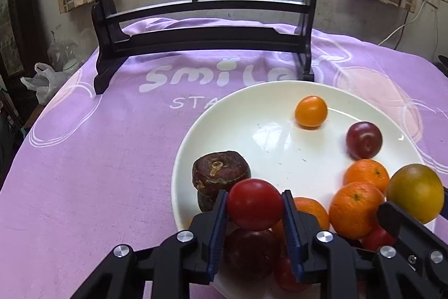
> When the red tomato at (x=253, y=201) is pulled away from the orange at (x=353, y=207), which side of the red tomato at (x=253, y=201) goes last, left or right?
Right
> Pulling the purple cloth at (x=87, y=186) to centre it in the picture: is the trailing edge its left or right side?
Left
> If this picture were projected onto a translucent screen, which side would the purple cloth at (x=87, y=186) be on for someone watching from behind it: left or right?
Right
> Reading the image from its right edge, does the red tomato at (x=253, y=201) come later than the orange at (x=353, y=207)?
Yes
